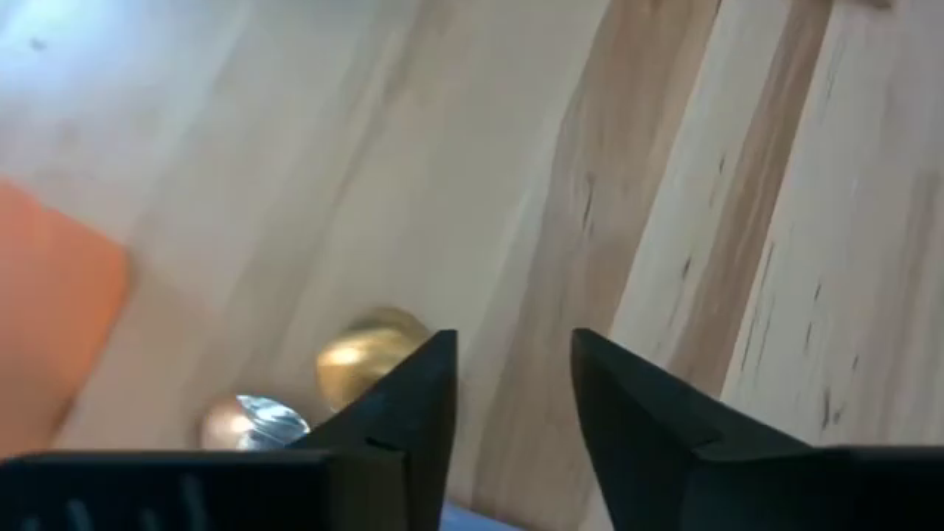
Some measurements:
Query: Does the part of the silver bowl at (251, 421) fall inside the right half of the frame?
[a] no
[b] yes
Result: a
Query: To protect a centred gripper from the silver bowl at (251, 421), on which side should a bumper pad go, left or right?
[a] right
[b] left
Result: b
